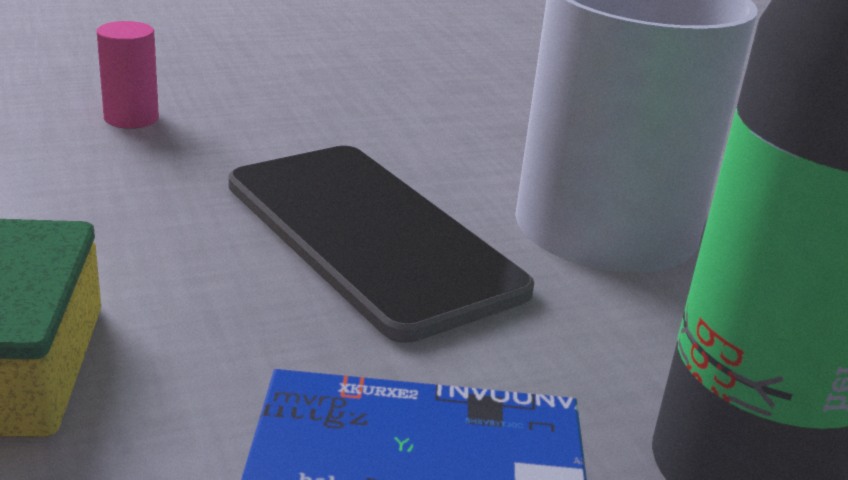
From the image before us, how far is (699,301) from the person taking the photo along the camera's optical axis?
0.935ft

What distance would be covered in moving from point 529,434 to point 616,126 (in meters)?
0.190

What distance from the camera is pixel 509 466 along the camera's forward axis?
21.3cm

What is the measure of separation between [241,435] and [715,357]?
0.469 feet

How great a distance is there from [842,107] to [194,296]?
0.236 meters

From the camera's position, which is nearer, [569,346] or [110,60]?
[569,346]

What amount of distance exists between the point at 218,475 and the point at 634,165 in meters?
0.196

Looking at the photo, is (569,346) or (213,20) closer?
(569,346)

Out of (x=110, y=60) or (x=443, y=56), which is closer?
(x=110, y=60)

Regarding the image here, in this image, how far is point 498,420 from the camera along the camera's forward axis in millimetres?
226

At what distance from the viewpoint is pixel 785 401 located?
27.1 centimetres

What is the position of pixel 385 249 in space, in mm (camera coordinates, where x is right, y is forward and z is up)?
(-15, 399, -4)

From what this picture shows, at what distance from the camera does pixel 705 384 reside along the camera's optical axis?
0.938ft

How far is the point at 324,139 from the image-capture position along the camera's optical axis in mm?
502

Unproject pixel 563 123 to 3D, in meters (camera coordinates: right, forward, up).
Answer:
(0.055, 0.398, 0.046)

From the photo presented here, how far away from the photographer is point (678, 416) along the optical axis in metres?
0.300

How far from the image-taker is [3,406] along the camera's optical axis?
0.967ft

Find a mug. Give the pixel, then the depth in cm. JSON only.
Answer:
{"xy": [629, 127], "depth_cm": 38.4}
